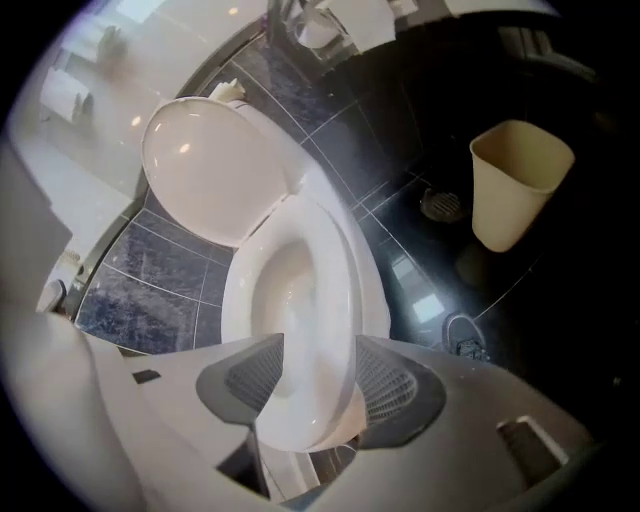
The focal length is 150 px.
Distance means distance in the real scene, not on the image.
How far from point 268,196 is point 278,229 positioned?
0.338 feet

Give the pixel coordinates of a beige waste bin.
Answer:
[518,180]

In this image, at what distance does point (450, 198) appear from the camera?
0.48 metres

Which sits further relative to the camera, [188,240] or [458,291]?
[188,240]

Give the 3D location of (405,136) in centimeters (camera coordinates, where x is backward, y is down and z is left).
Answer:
(-53.3, -58.1, -39.3)

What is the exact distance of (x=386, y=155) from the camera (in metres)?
0.60

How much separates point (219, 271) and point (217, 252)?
0.392 feet

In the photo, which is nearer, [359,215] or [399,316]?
[399,316]

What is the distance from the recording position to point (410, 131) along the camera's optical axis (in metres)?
0.51

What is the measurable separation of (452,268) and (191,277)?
99.0cm

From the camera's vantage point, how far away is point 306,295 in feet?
1.44

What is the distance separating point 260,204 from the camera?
14.72 inches

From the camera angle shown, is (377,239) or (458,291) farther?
(377,239)

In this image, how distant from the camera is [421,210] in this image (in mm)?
545

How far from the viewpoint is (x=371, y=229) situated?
26.18 inches

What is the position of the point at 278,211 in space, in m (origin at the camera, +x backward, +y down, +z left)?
(-0.348, -0.119, 0.103)

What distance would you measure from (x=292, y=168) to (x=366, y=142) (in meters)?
0.42

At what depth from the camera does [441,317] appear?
0.38 m
